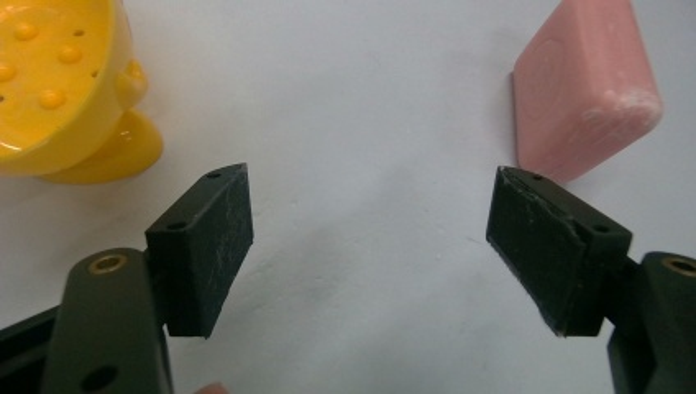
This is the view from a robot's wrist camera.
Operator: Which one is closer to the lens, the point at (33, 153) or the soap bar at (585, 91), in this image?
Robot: The point at (33, 153)
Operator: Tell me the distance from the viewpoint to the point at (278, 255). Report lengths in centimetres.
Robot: 13.7 centimetres
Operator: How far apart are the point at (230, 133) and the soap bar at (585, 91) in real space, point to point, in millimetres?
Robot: 144 millimetres
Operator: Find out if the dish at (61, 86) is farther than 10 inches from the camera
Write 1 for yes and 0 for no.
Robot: 0
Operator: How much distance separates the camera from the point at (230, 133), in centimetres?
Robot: 15.8 centimetres
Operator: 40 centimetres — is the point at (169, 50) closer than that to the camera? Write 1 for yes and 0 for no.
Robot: 1
